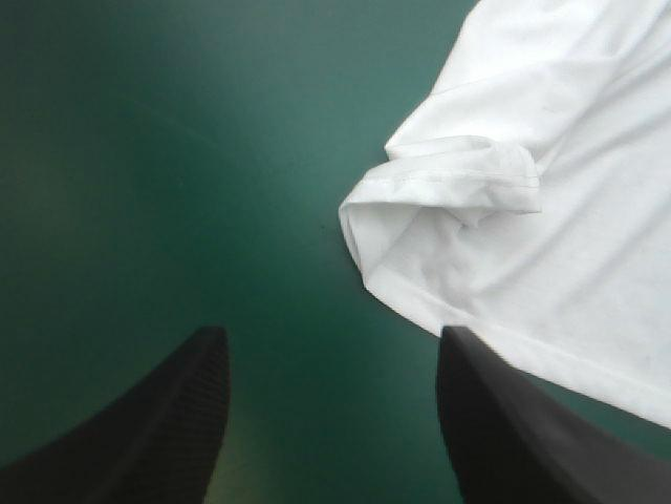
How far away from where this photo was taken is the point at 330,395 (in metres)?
0.33

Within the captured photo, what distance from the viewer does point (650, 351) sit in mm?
320

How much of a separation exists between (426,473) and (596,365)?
0.402ft

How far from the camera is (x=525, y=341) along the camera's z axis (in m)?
0.32

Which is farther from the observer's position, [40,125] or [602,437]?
[40,125]

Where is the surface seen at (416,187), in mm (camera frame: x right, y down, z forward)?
(47, -22, 287)

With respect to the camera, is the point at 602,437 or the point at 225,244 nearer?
the point at 602,437

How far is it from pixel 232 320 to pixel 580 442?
284 millimetres

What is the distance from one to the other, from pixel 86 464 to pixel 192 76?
33.0 centimetres

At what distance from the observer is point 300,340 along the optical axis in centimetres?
33.3

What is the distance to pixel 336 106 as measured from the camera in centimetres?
35.2

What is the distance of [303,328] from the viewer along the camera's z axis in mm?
334

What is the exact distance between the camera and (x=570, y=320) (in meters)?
0.32

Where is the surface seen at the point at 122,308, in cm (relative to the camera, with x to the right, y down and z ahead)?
(-13.7, 5.4, 34.3)

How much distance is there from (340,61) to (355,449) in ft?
0.83

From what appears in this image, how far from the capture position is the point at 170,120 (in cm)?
35.8

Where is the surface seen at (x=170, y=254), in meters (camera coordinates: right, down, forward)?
(-0.107, 0.019, 0.346)

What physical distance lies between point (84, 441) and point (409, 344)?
27.3 cm

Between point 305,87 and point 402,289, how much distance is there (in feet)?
0.50

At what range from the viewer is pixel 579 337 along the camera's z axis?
0.32 meters

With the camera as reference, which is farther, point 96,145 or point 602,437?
point 96,145
